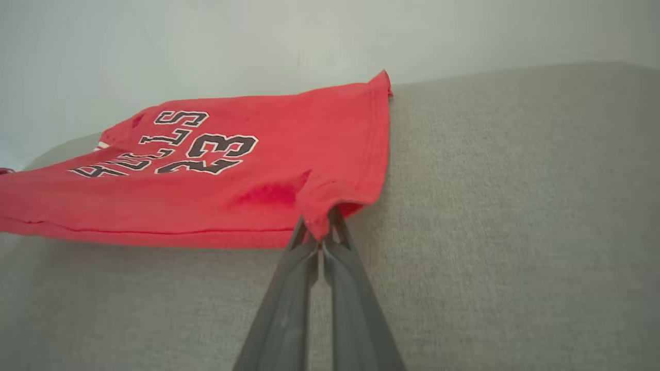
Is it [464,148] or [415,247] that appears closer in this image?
[415,247]

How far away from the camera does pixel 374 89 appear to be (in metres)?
0.30

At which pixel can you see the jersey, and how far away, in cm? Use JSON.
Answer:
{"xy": [206, 169], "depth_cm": 25.1}

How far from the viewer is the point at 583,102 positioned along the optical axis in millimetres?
226

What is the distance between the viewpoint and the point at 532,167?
0.19m

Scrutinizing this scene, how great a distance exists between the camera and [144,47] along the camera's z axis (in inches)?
18.87

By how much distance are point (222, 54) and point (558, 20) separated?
0.55 meters

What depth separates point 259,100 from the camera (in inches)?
13.16

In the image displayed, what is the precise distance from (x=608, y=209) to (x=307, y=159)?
22.4 cm

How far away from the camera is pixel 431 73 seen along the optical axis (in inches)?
17.10

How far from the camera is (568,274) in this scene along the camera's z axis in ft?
0.45

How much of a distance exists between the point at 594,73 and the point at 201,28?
0.58m

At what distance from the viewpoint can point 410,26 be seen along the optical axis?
0.39 m

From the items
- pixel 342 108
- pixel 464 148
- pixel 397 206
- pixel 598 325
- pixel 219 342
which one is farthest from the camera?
pixel 342 108

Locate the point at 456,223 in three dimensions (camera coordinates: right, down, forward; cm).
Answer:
(8.5, 1.2, 17.1)

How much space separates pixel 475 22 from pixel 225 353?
1.690ft

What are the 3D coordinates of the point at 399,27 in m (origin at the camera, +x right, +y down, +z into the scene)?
(0.109, -0.283, 0.394)

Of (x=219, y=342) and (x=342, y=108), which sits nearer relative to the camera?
(x=219, y=342)
